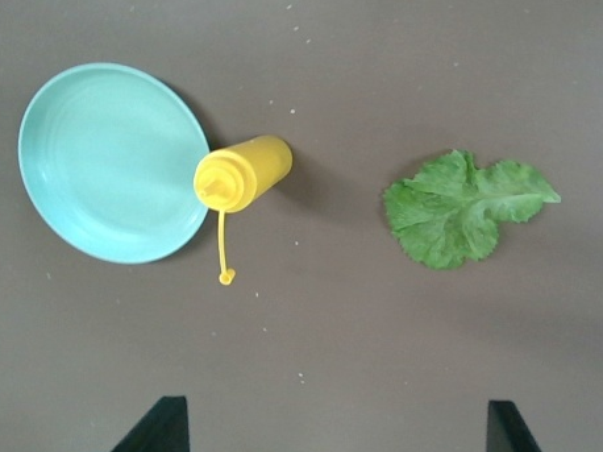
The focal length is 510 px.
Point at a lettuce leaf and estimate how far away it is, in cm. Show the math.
Location: (466, 208)
Edges: (401, 248), (519, 163)
Size in pixels = √((519 − 401)² + (248 − 163)²) = 145 px
Physical size ≈ 14.5 cm
Depth = focal length × physical size ÷ size in pixels = 510 × 14.5 ÷ 145 = 51.0 cm
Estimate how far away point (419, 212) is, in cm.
51.1
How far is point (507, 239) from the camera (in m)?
0.53
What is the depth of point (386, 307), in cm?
55.4
